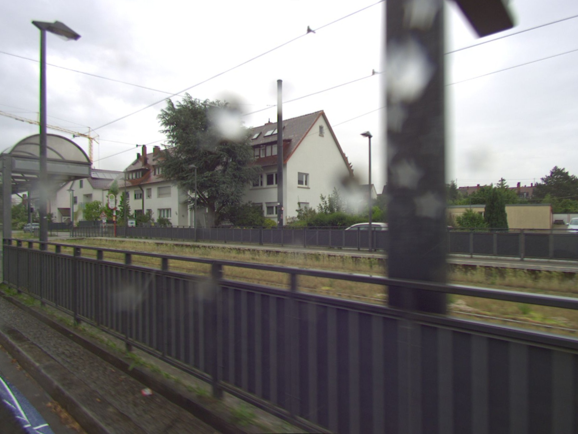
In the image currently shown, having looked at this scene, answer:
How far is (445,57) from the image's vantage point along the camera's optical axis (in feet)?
4.82

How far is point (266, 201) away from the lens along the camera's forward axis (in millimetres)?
34311

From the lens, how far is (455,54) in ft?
4.94

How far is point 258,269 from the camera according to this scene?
10.9 meters

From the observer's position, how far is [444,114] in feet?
5.02

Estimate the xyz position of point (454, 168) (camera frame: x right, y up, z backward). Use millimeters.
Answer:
(690, 197, -1485)

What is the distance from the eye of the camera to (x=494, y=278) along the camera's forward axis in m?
8.79

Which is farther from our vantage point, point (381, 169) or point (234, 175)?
point (234, 175)

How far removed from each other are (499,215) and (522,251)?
69.2ft

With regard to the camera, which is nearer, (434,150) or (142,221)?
(434,150)

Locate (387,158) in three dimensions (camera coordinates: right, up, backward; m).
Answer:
(0.46, 0.26, -1.67)

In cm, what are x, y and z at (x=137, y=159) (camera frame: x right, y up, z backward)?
(-2551, 940, -6109)

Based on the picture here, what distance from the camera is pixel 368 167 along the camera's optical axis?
45.4 ft

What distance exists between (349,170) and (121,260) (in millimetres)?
29505

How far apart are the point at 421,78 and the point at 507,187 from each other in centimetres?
6997

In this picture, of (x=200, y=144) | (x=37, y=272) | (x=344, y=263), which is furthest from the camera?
(x=200, y=144)

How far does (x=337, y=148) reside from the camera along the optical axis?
38884mm

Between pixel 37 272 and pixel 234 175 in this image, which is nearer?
pixel 37 272

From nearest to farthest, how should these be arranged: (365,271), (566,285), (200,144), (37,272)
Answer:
1. (37,272)
2. (566,285)
3. (365,271)
4. (200,144)

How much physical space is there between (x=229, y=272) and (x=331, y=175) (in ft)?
94.1

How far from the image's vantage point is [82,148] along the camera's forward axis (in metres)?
8.23

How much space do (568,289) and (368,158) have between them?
7831 millimetres

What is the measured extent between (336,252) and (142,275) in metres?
6.77
